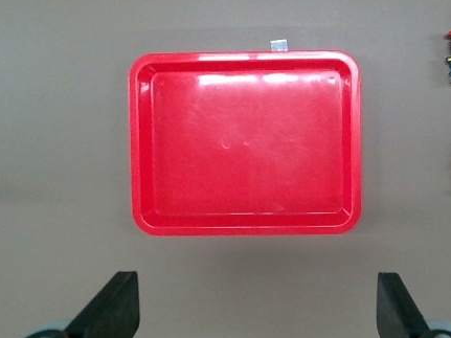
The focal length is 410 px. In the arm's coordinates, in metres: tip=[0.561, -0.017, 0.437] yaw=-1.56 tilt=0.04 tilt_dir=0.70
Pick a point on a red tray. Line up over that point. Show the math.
Red tray: pixel (245, 138)
Spot straight below the gripper: (286, 153)
Gap right in the image ≈ -0.061 m
Gap up in the image ≈ 0.023 m
Image right, in the arm's axes = (cos(yaw), sin(yaw)) = (cos(-1.56), sin(-1.56)) = (0.011, -1.000)
Image up, in the arm's axes = (-sin(yaw), cos(yaw)) = (1.000, 0.011)
Move = gap right × image right + gap up × image up = -0.061 × (0.011, -1.000) + 0.023 × (1.000, 0.011) = (0.022, 0.061) m
New position = tip + move = (0.561, -0.017) + (0.022, 0.061) = (0.583, 0.044) m
Distance to move = √(0.022² + 0.061²) = 0.065 m
Already lined up (within 0.02 m)? 0.065 ≥ 0.02, so no
